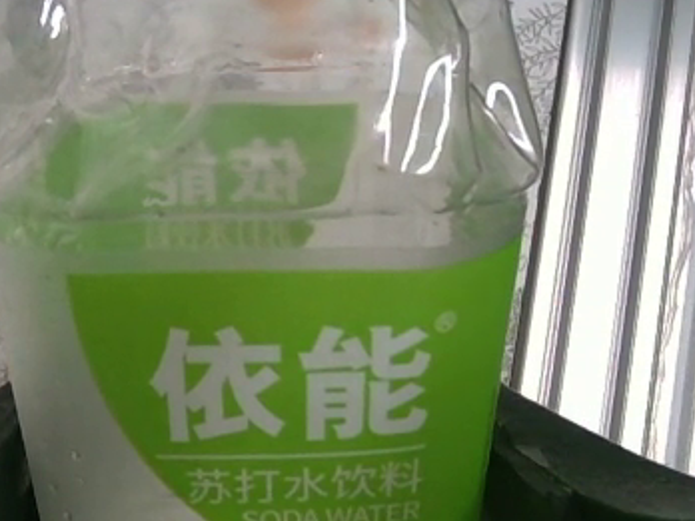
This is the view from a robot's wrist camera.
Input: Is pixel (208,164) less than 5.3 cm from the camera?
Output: no
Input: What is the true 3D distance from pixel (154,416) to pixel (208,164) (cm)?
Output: 2.5 cm
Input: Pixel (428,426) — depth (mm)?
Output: 77 mm
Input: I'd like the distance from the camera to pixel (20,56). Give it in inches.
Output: 2.8 in
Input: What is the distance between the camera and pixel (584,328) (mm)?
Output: 390 mm
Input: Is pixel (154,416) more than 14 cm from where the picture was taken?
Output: no
